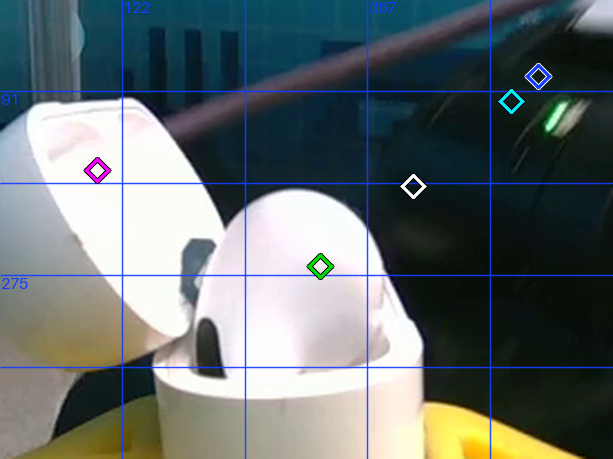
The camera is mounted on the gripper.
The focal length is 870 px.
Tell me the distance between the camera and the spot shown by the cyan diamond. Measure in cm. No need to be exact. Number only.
19

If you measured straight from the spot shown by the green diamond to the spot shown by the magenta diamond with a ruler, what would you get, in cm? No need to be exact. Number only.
2

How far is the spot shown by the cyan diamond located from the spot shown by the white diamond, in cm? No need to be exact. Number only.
3

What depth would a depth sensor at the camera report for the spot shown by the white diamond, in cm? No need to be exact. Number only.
21

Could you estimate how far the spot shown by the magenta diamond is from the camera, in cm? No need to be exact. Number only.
7

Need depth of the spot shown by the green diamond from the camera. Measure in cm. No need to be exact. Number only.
7

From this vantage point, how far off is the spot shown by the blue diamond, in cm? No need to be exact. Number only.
20

